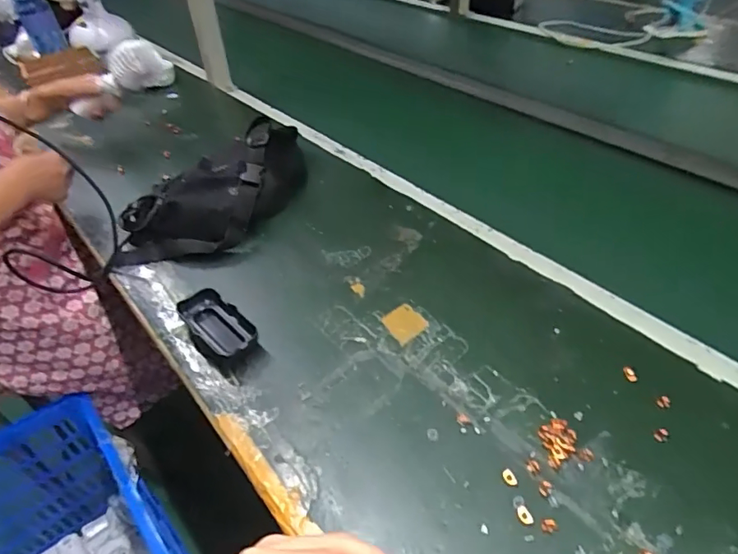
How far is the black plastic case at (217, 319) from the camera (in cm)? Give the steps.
Opposite edges: (190, 295), (245, 350)
Actual size ≈ 9.0 cm
Size in the image = √((245 − 190)² + (350 − 295)²) = 78 px
Focal length ≈ 520 px
Depth = focal length × actual size ÷ size in the image = 520 × 9.0 ÷ 78 = 60.0 cm
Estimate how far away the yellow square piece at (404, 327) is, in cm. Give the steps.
Opposite edges: (390, 334), (419, 313)
Actual size ≈ 4.3 cm
Size in the image = √((419 − 390)² + (334 − 313)²) = 36 px
Depth = focal length × actual size ÷ size in the image = 520 × 4.3 ÷ 36 = 62.1 cm
